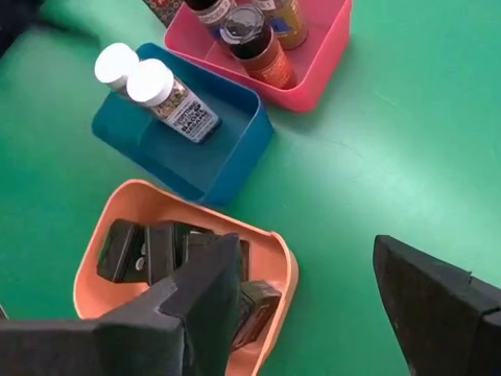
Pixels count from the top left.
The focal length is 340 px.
Q1. Sideways, where's the dark-capped round jars at <245, 23> compared to the fingertips?
a. left 3.9 centimeters b. right 3.9 centimeters
A1. a

Q2. What is the depth gap between the gripper fingertips and the dark-capped round jars at <245, 23>, along the approach direction only?
a. 24.1 centimeters b. 37.8 centimeters
A2. a

Q3. gripper cam: up or down to line up with the dark-capped round jars at <245, 23>?
a. down b. up
A3. b

